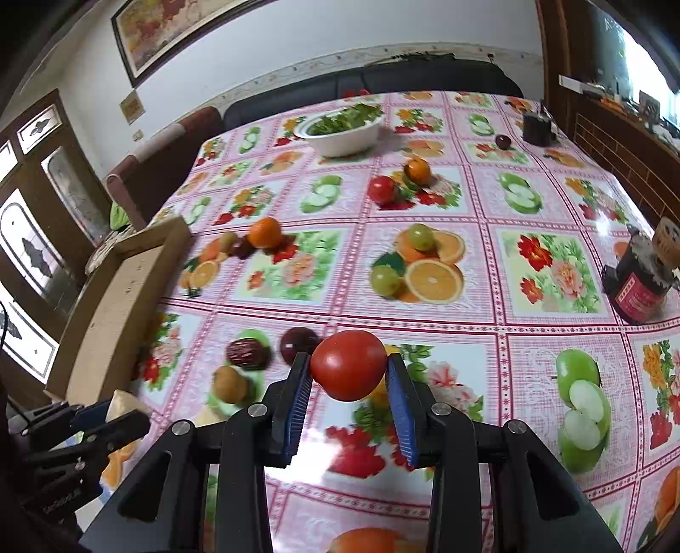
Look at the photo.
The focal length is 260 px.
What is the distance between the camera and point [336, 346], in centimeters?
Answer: 10.8 cm.
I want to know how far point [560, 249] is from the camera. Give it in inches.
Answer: 7.2 in.
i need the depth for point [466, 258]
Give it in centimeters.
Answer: 20.4 cm.
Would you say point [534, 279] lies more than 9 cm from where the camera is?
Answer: Yes.
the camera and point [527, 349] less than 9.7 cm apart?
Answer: No.
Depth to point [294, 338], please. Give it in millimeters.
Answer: 167 mm.
